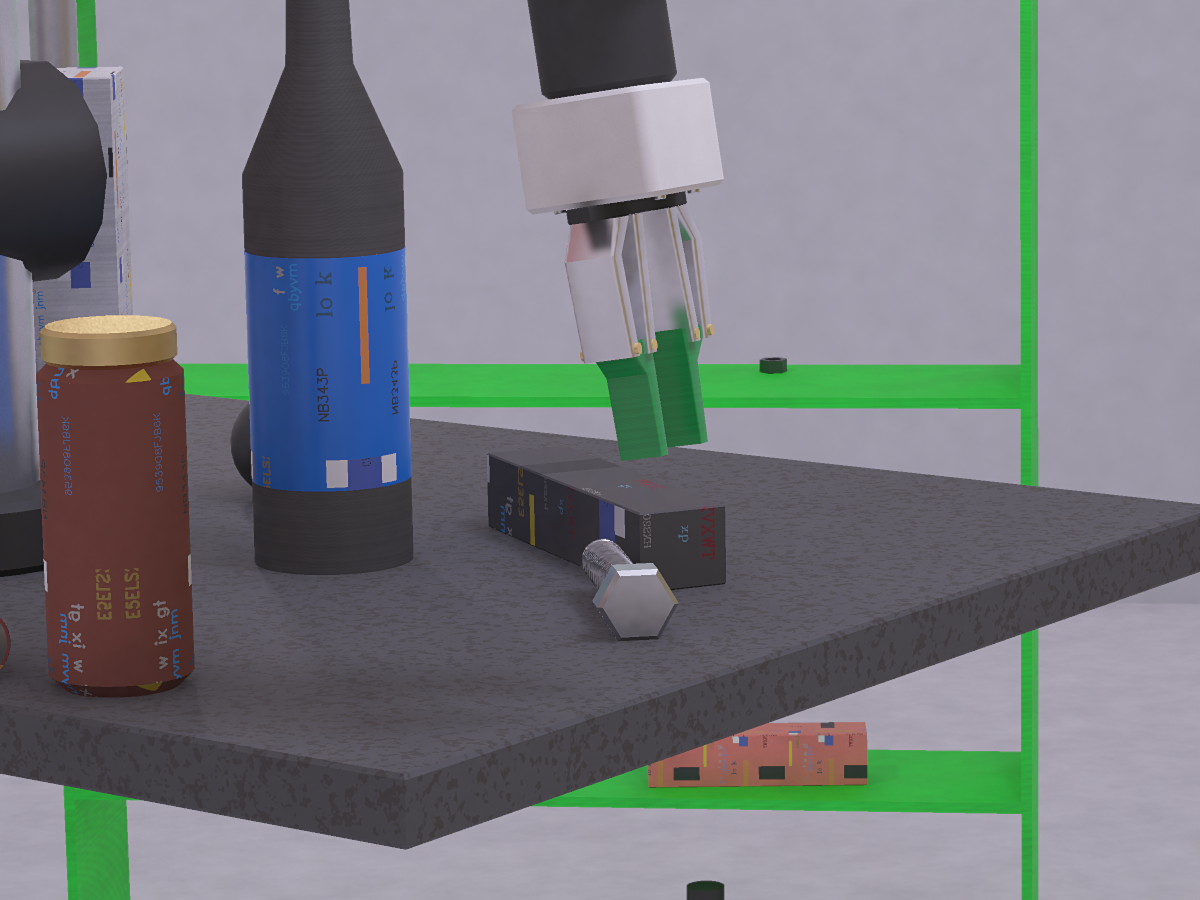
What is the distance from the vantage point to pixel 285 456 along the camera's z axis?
6.528 feet

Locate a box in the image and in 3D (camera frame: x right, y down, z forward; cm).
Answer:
[608,507], at (0.4, 2.7, 196.4)

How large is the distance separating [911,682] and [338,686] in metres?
3.353

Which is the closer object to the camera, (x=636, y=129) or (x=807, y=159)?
(x=636, y=129)

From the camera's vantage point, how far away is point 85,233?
2.040 meters

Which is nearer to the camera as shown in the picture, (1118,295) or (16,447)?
(16,447)

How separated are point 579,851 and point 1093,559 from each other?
7.795ft

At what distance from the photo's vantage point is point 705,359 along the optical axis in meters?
5.519

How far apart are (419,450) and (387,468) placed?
12.94 inches

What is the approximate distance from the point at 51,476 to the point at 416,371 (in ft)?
5.388

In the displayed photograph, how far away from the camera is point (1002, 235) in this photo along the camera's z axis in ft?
17.849

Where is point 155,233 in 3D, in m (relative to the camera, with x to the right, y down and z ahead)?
(-0.586, -0.285, 5.587)

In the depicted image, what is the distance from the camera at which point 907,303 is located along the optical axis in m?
5.472

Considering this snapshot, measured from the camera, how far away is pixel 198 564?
202.5 cm

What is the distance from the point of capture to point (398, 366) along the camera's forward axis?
1999mm

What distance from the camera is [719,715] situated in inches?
70.14

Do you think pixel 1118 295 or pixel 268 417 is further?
pixel 1118 295

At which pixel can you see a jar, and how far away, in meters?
(115, 506), 1.734 meters

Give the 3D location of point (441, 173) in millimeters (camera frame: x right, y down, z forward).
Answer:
(-206, -360, 5523)
